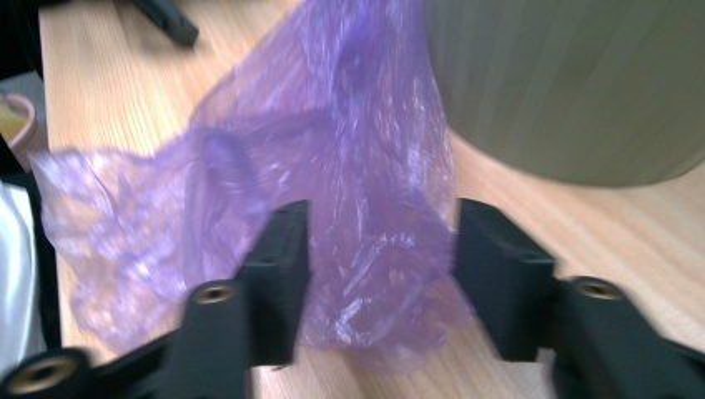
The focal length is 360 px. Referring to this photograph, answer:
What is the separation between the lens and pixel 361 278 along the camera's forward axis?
131 mm

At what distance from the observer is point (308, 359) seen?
123 mm

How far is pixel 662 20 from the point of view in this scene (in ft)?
0.363

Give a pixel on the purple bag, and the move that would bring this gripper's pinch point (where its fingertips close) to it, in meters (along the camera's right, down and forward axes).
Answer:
[333, 206], offset (-0.017, -0.003, 0.050)

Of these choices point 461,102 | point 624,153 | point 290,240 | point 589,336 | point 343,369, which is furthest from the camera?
point 461,102

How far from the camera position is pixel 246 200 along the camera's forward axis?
165 millimetres

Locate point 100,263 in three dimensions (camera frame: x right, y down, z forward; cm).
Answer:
(-10.0, 2.5, 14.3)

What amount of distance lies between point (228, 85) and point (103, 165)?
0.265 feet

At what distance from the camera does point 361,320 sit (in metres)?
0.116

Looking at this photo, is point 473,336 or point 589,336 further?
point 473,336

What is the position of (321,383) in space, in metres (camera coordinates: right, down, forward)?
(-0.010, 0.064, 0.126)

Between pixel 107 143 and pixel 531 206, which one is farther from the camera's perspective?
pixel 107 143

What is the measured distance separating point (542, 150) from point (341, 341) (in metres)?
0.122

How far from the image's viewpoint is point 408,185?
16.7 cm

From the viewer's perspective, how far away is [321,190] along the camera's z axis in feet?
0.552

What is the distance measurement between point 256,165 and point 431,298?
104mm

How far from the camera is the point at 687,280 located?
141 millimetres

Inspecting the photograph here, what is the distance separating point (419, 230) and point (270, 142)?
0.090 metres
